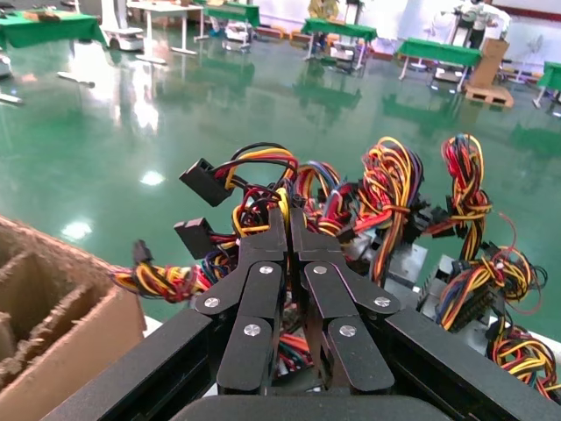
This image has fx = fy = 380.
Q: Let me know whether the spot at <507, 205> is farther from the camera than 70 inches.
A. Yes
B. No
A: A
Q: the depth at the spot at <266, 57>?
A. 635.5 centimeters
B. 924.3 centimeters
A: A
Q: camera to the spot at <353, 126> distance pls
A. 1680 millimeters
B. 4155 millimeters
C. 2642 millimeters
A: B
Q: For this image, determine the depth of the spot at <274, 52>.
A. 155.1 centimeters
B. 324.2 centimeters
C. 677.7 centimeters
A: C
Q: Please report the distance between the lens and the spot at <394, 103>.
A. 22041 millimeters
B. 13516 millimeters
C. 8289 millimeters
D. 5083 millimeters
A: D
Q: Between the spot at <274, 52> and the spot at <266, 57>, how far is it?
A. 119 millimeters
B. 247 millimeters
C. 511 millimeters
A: C
